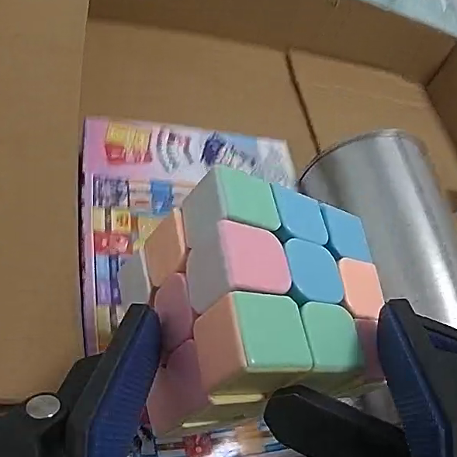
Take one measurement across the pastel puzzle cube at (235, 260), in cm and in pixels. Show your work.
True size ≈ 2.7 cm
Opposite edges: (186, 272), (282, 249)
Size in the image = √((282 − 186)² + (272 − 249)²) = 99 px
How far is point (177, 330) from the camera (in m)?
0.122
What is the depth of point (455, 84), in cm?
48.5
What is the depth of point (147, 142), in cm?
26.7
